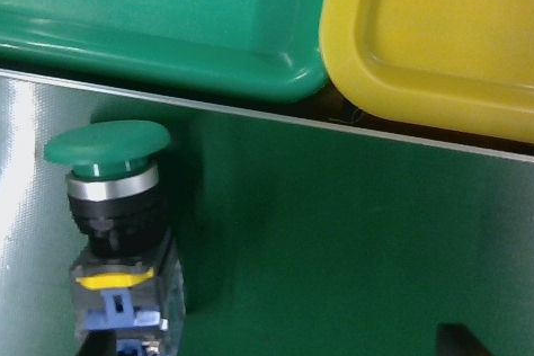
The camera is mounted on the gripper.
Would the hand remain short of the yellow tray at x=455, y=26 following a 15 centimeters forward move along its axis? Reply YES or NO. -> NO
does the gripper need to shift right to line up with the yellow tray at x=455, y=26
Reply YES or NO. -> YES
